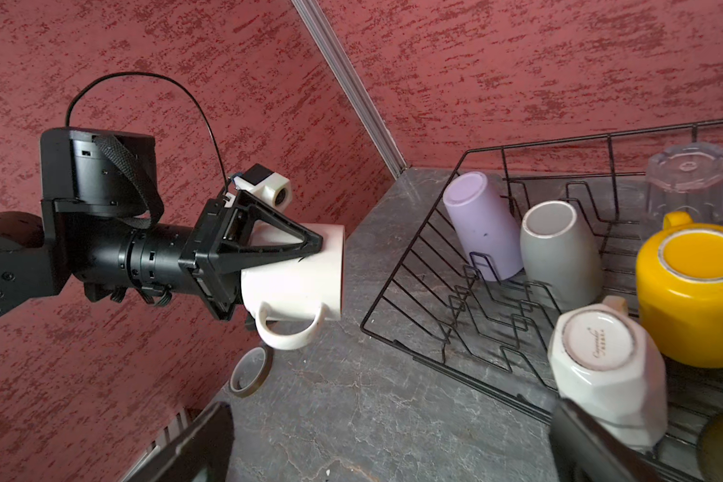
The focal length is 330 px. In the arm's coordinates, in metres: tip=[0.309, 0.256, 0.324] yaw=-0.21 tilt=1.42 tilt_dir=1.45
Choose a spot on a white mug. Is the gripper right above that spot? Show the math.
White mug: pixel (291, 289)
Spot straight below the gripper: below the image
Gap right in the image: about -0.112 m
Gap up in the image: about 0.141 m
Image right, in the arm's axes = (cos(yaw), sin(yaw)) = (cos(-0.21), sin(-0.21)) = (0.978, -0.208)
Image up, in the arm's axes = (-sin(yaw), cos(yaw)) = (0.208, 0.978)
Move = gap right * image right + gap up * image up = -0.112 * (0.978, -0.208) + 0.141 * (0.208, 0.978) = (-0.080, 0.161) m
Goal = tip + move = (0.309, 0.256) + (-0.080, 0.161) = (0.229, 0.417) m
Distance to move = sqrt((-0.080)^2 + 0.161^2) = 0.180 m
Lined up (within 0.02 m)? 0.180 >= 0.02, so no
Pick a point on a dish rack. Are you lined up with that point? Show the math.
Dish rack: pixel (468, 325)
Spot straight below the gripper: below the image
Gap right in the image: about -0.037 m
Gap up in the image: about 0.255 m
Image right, in the arm's axes = (cos(yaw), sin(yaw)) = (cos(-0.21), sin(-0.21)) = (0.978, -0.208)
Image up, in the arm's axes = (-sin(yaw), cos(yaw)) = (0.208, 0.978)
Move = gap right * image right + gap up * image up = -0.037 * (0.978, -0.208) + 0.255 * (0.208, 0.978) = (0.017, 0.257) m
Goal = tip + move = (0.309, 0.256) + (0.017, 0.257) = (0.326, 0.513) m
Distance to move = sqrt(0.017^2 + 0.257^2) = 0.258 m
Lined up (within 0.02 m)? 0.258 >= 0.02, so no
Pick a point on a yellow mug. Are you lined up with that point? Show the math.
Yellow mug: pixel (703, 265)
Spot straight below the gripper: below the image
Gap right in the image: about 0.176 m
Gap up in the image: about 0.139 m
Image right, in the arm's axes = (cos(yaw), sin(yaw)) = (cos(-0.21), sin(-0.21)) = (0.978, -0.208)
Image up, in the arm's axes = (-sin(yaw), cos(yaw)) = (0.208, 0.978)
Move = gap right * image right + gap up * image up = 0.176 * (0.978, -0.208) + 0.139 * (0.208, 0.978) = (0.201, 0.099) m
Goal = tip + move = (0.309, 0.256) + (0.201, 0.099) = (0.510, 0.355) m
Distance to move = sqrt(0.201^2 + 0.099^2) = 0.224 m
Lined up (within 0.02 m)? 0.224 >= 0.02, so no
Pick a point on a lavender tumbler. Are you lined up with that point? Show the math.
Lavender tumbler: pixel (487, 229)
Spot straight below the gripper: below the image
Gap right in the image: about 0.040 m
Gap up in the image: about 0.286 m
Image right, in the arm's axes = (cos(yaw), sin(yaw)) = (cos(-0.21), sin(-0.21)) = (0.978, -0.208)
Image up, in the arm's axes = (-sin(yaw), cos(yaw)) = (0.208, 0.978)
Move = gap right * image right + gap up * image up = 0.040 * (0.978, -0.208) + 0.286 * (0.208, 0.978) = (0.099, 0.271) m
Goal = tip + move = (0.309, 0.256) + (0.099, 0.271) = (0.408, 0.527) m
Distance to move = sqrt(0.099^2 + 0.271^2) = 0.289 m
Lined up (within 0.02 m)? 0.289 >= 0.02, so no
